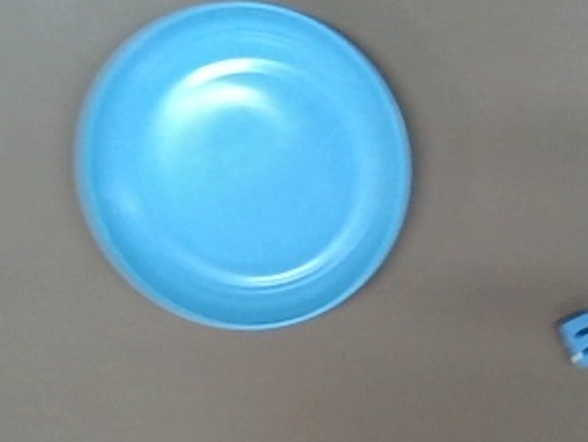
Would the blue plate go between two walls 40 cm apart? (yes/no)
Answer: yes
